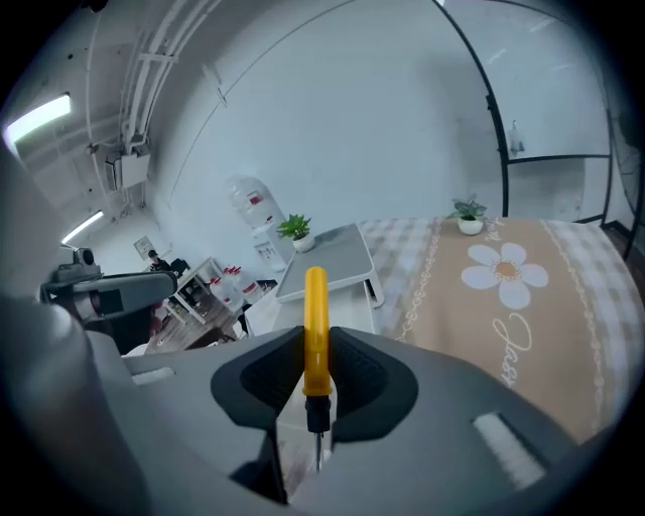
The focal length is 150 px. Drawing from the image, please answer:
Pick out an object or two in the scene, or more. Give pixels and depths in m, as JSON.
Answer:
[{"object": "container", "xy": [328, 257], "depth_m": 0.326}]

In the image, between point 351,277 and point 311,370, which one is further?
point 351,277

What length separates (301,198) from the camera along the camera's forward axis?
3.861ft

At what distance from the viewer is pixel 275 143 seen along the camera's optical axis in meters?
0.974

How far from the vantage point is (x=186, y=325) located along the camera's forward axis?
230.9 centimetres

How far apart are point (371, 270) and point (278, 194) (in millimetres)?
1219

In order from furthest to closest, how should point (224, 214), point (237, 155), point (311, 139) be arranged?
point (224, 214) → point (237, 155) → point (311, 139)

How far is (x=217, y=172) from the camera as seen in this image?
131.5 cm

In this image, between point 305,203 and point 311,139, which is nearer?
point 311,139

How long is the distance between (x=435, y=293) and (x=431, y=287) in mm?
16

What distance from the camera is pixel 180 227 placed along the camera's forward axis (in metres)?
2.346

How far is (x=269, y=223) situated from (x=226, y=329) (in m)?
1.544

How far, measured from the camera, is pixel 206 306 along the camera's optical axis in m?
2.536

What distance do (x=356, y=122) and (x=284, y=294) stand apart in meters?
1.023

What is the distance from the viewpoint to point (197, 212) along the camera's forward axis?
184.6cm

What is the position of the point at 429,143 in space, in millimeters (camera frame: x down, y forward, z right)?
(-635, 643, 622)

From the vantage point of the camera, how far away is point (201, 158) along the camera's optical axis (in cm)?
127.2

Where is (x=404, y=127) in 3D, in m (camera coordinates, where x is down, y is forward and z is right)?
(-0.724, 0.651, 0.476)
